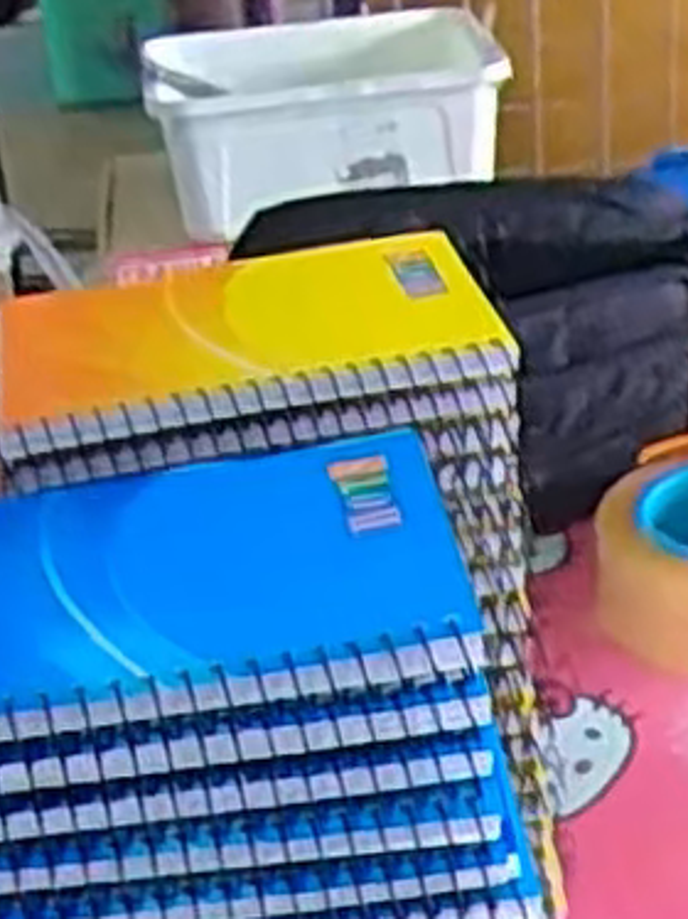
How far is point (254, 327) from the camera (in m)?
0.43
